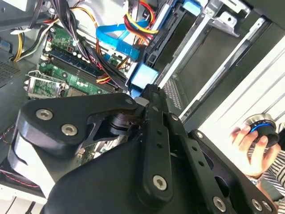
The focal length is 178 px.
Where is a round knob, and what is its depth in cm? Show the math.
Position in the image: (262, 127)
Edges: (255, 114), (271, 146)
Span in pixels = sqrt((271 - 255)**2 + (146 - 114)**2) = 36 px
True span ~ 7.6 cm
Depth = focal length * true span / span in pixels = 178 * 7.6 / 36 = 37.6 cm
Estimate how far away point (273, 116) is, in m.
0.410
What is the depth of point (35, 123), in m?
0.064
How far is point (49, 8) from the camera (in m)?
0.267
